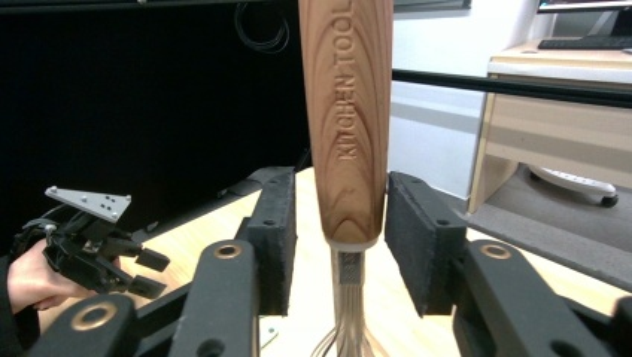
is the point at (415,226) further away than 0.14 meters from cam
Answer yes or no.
No.
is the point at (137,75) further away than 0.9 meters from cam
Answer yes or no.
Yes.
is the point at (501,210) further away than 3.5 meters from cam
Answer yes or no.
No.
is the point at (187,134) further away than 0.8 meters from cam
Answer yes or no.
Yes.
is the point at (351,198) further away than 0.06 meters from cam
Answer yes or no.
Yes.
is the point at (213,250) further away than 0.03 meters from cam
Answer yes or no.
Yes.
